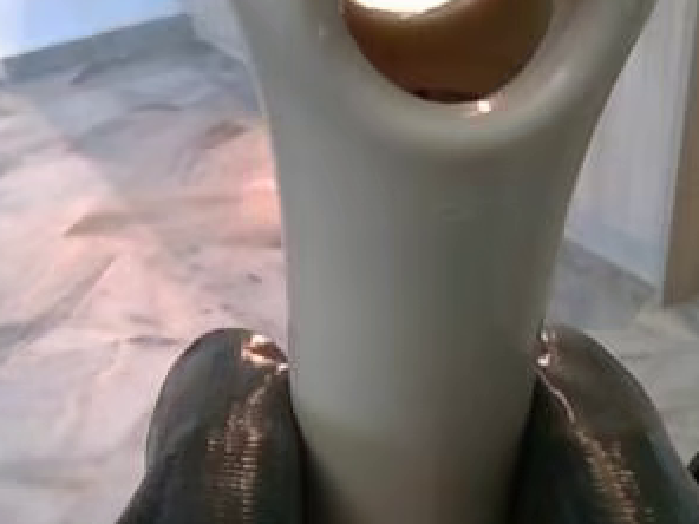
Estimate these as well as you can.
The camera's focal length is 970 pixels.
distance from camera to point <520, 506>: 3.3 inches
camera range to point <655, 433>: 3.3 inches
point <329, 329> camera range: 2.8 inches
